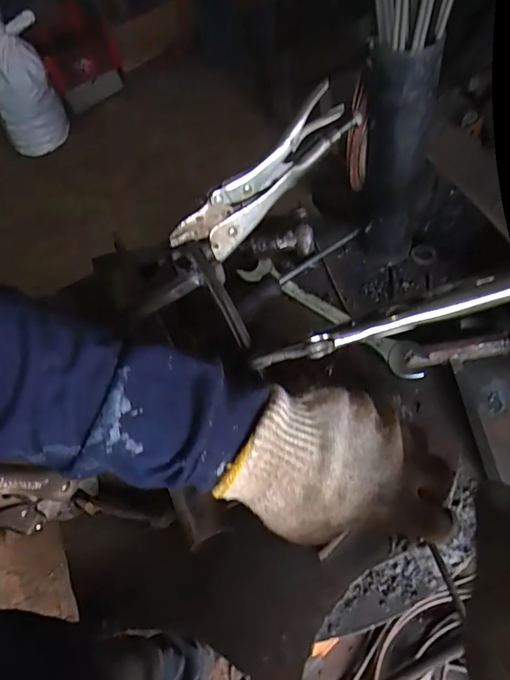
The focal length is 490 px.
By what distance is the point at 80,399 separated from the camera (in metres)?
0.24

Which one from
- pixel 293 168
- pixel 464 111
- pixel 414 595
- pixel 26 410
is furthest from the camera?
pixel 464 111

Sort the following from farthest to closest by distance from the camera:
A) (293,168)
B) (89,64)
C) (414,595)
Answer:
1. (89,64)
2. (293,168)
3. (414,595)

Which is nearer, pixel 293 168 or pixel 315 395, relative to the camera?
pixel 315 395

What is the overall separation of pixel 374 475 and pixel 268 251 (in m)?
0.29

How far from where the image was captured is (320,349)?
292 mm

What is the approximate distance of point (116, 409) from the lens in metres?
0.24

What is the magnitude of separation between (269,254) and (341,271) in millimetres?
82

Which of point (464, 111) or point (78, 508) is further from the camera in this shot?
point (464, 111)

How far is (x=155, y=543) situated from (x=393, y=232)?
0.35m

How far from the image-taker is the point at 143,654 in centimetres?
59.6

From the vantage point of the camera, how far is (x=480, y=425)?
404mm

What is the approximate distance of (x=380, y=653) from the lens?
56.3cm

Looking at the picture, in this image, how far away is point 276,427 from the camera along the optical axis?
10.32 inches

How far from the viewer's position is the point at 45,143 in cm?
223.1

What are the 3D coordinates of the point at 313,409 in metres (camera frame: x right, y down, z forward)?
(0.035, 0.041, 0.287)

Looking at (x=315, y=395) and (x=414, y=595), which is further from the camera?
(x=414, y=595)

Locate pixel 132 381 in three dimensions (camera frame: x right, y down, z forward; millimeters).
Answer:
(-61, 20, 241)

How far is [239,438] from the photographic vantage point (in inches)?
10.01

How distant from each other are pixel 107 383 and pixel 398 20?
1.056 feet

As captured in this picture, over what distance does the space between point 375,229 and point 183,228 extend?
22.0 centimetres

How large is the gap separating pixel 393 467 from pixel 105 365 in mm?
169

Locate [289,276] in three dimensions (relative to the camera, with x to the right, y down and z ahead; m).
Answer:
(0.035, -0.064, 0.487)
